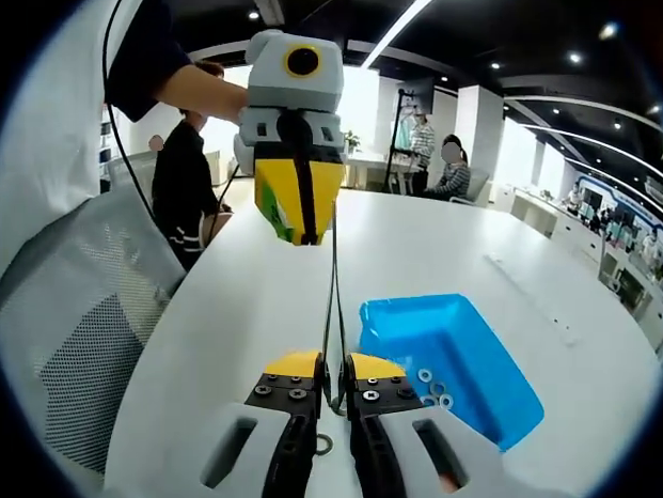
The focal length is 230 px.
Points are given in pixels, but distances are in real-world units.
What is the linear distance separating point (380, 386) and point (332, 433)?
4.15 inches

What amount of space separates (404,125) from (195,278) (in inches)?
79.80

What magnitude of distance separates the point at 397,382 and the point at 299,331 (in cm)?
16.4

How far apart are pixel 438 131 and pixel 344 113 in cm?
190.0

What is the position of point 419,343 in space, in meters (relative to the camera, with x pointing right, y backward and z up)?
(0.093, -0.212, -0.101)

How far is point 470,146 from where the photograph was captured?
10.416ft

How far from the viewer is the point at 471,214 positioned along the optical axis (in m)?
0.712

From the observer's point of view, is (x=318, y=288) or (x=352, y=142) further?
(x=352, y=142)

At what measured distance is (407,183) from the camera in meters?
2.305

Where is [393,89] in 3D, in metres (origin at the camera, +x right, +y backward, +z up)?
(1.188, -3.492, 3.136)

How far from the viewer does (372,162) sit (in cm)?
217.4

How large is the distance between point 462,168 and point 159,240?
2.273m

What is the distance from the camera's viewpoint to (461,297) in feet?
0.690

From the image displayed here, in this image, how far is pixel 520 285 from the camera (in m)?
0.318

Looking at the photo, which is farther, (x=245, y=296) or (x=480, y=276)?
(x=480, y=276)

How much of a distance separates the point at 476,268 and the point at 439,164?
3.661 m

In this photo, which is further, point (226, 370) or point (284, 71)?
point (226, 370)

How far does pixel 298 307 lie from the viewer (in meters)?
0.259

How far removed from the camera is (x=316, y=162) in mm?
118

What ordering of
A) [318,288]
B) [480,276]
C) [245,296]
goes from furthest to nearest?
[480,276] > [318,288] > [245,296]

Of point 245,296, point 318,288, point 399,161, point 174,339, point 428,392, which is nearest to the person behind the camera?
point 428,392

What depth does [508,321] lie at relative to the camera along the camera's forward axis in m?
0.239

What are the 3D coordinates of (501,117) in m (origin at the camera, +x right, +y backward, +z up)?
(3.185, -2.798, 2.521)
